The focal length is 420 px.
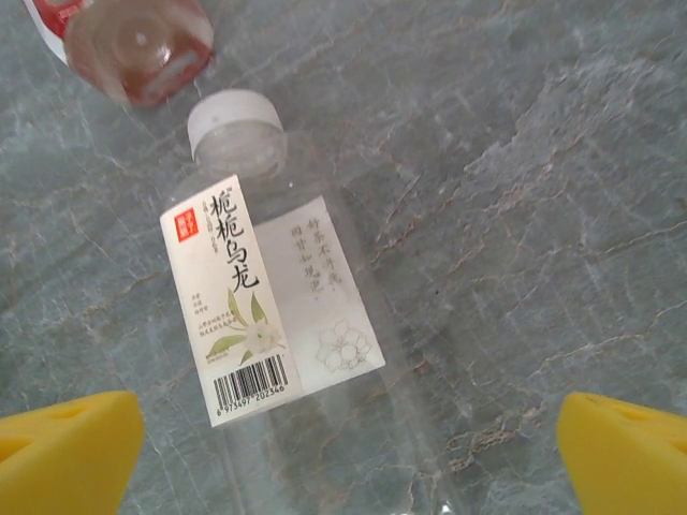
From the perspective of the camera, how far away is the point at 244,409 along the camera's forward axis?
0.431ft

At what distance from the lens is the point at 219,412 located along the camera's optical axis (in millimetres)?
134

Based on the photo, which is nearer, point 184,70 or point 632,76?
point 632,76

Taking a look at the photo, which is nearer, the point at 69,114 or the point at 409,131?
the point at 409,131

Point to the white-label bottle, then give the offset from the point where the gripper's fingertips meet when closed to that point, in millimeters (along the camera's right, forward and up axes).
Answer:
(269, 323), offset (-25, 42, 13)

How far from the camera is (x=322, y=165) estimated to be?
0.202 m

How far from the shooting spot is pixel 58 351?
20.2 cm

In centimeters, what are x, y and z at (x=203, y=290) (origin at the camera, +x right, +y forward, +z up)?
(-5.0, 14.5, -1.3)

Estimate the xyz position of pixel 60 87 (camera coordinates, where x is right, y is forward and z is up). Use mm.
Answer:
(-167, 242, 97)

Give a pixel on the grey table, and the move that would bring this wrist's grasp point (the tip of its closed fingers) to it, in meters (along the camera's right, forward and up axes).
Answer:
[558,161], offset (0.093, 0.091, 0.076)

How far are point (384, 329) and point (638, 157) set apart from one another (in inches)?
5.19

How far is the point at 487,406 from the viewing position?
0.165 m

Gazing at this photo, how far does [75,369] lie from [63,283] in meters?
0.044

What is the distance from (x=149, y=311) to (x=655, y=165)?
0.235m

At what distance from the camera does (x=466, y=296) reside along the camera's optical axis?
17.7 centimetres

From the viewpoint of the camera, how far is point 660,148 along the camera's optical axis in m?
0.178

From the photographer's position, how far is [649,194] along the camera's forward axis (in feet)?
0.571

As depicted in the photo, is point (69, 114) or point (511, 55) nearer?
point (511, 55)

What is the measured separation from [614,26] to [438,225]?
127 mm
